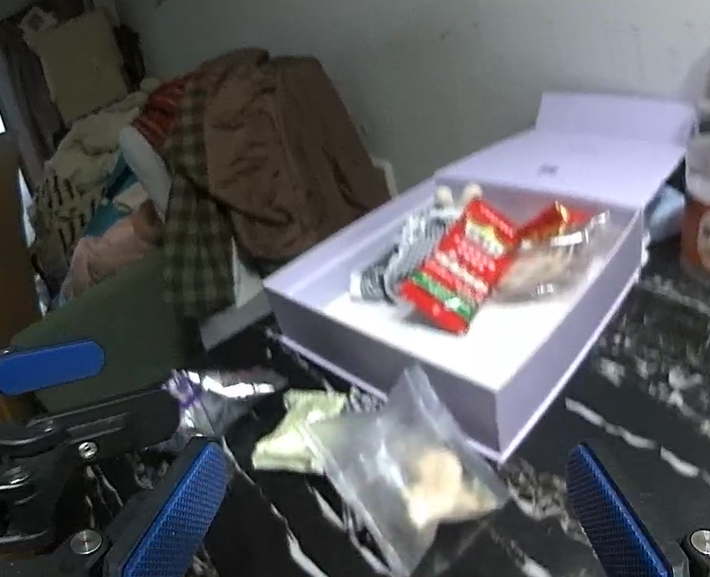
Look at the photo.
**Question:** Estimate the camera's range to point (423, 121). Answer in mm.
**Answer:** 862

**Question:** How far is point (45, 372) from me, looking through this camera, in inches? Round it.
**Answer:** 7

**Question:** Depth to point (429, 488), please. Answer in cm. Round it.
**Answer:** 22

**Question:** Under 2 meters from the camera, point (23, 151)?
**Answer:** no

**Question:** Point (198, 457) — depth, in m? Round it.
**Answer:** 0.10

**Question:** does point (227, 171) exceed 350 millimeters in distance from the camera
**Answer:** yes

